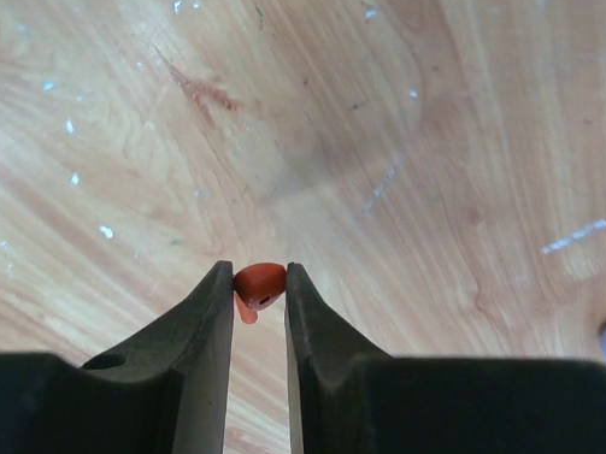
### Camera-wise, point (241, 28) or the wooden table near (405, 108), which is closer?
Point (241, 28)

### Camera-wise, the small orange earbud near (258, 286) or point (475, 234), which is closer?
The small orange earbud near (258, 286)

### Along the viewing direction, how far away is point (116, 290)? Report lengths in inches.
7.8 inches

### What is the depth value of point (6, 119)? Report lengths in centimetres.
13.7 centimetres

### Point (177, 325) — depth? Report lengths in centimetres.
9.3 centimetres

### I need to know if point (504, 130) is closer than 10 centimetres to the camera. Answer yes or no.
No

